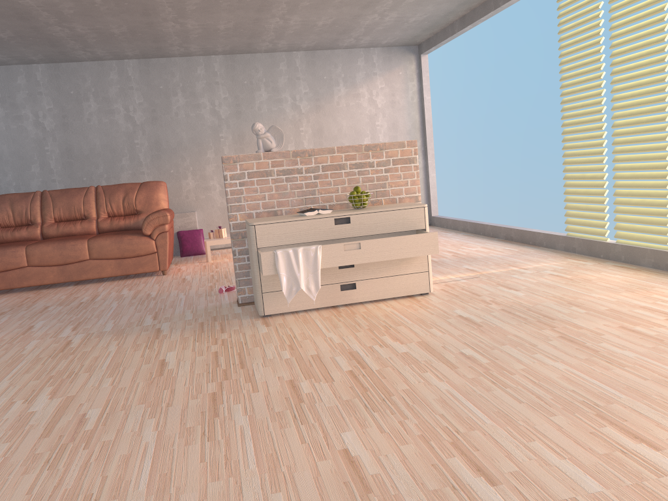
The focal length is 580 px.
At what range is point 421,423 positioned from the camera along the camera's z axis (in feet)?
6.53

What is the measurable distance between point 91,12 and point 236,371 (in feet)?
13.1

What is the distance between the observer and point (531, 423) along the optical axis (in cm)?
192

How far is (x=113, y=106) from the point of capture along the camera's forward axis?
23.5 ft

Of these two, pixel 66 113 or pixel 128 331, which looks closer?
pixel 128 331

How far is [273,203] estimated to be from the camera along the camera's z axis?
406 centimetres

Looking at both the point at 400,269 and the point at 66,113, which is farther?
the point at 66,113

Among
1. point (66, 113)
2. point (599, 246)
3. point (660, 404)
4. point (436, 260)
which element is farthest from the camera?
point (66, 113)

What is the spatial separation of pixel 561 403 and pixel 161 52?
6.35 m

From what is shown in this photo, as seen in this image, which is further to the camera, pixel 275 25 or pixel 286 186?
pixel 275 25

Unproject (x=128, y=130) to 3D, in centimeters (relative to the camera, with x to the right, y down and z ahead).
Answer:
(-257, -149, 722)

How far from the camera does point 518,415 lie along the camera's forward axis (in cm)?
198

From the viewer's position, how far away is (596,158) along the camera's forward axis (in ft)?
15.2

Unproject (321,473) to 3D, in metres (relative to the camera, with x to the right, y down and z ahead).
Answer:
(-0.04, 0.66, 1.72)

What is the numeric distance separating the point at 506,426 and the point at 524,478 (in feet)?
1.06

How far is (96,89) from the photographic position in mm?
7093

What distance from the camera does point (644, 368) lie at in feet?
7.53

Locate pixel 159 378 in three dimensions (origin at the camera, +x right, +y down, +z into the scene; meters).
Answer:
(-0.82, 0.60, 2.71)

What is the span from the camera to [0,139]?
273 inches

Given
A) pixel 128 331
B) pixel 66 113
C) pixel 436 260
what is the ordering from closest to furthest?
pixel 128 331 < pixel 436 260 < pixel 66 113

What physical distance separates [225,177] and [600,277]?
8.74 ft

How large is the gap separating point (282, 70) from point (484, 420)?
640 centimetres

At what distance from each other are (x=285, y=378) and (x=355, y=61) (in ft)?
19.8
